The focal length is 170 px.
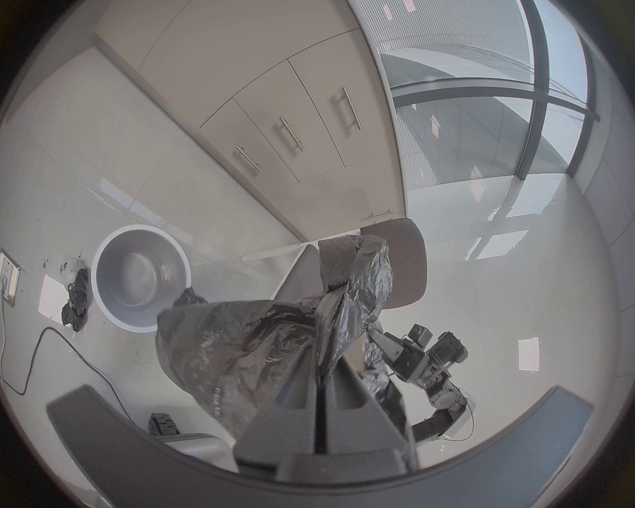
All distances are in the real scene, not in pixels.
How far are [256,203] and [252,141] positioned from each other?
426 millimetres

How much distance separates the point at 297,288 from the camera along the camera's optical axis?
44.7cm

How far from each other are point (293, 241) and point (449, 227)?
3.918 feet

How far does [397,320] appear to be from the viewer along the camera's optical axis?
3.398ft

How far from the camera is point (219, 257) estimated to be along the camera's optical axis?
704 millimetres

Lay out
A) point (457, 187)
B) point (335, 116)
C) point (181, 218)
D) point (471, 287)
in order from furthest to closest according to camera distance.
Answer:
point (457, 187) → point (471, 287) → point (181, 218) → point (335, 116)

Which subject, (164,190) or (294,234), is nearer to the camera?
(164,190)

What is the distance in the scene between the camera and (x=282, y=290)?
16.64 inches

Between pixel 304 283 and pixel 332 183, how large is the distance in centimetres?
50.2

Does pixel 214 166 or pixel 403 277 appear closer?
pixel 403 277

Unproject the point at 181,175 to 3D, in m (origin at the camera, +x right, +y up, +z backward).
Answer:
(-0.559, 0.325, -0.551)

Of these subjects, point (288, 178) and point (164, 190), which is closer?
point (164, 190)

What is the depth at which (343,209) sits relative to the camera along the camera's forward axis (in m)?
0.90

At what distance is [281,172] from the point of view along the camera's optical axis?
28.16 inches

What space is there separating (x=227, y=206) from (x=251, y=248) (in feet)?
0.83

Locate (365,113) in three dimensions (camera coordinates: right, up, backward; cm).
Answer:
(15.8, 46.0, -44.7)

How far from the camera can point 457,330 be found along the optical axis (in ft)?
2.71

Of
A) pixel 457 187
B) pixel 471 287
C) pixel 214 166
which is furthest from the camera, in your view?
pixel 457 187

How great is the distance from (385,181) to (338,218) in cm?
35.7

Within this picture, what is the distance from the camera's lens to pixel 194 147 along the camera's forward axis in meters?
0.59

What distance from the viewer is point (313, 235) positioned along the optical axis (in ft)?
3.89

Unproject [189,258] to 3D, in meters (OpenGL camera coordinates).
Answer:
(-0.504, -0.016, -0.576)

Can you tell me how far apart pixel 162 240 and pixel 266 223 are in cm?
71.5
